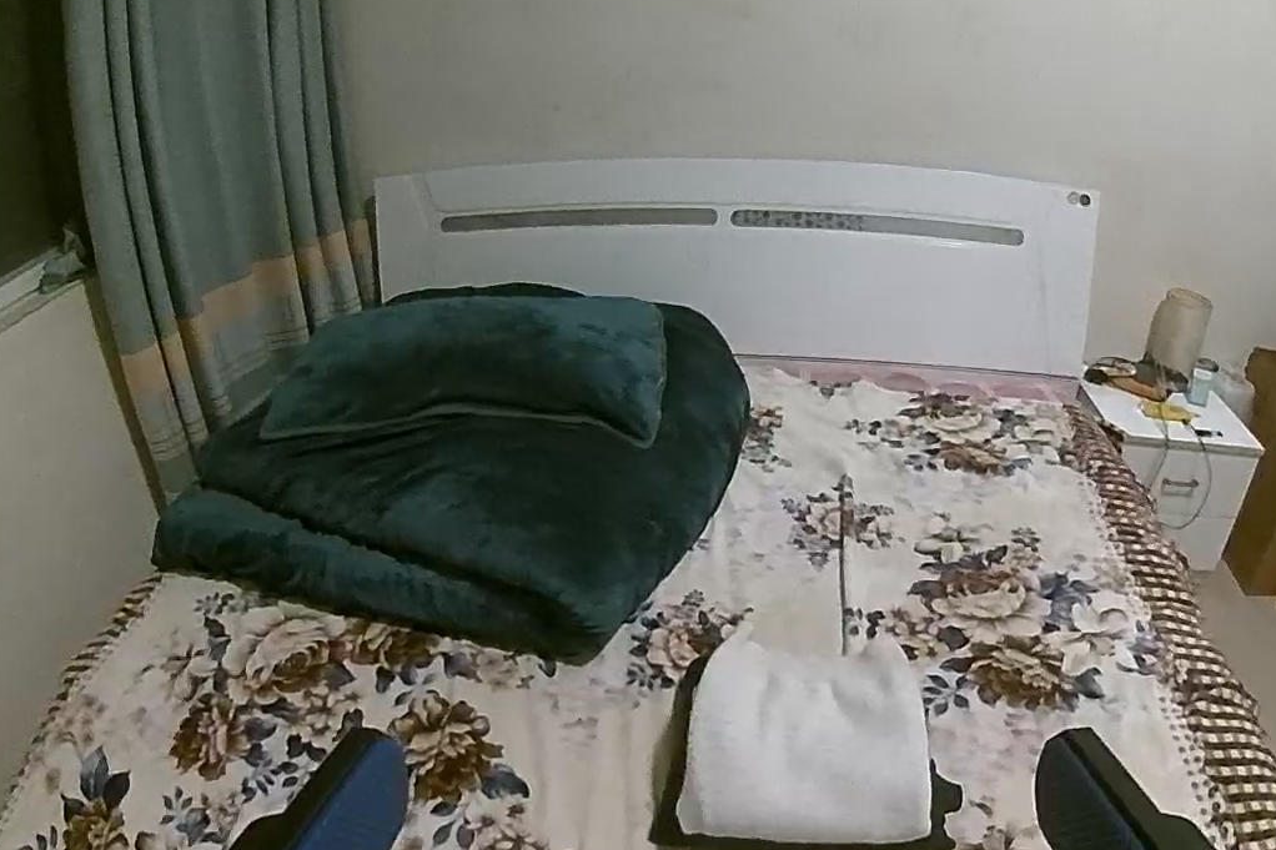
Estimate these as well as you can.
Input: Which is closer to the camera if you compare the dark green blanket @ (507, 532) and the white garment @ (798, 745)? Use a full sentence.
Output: Between the dark green blanket @ (507, 532) and the white garment @ (798, 745), the lens is nearest to the white garment.
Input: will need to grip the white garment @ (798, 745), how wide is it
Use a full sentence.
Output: Edge to edge, the white garment @ (798, 745) spans 23.5 cm.
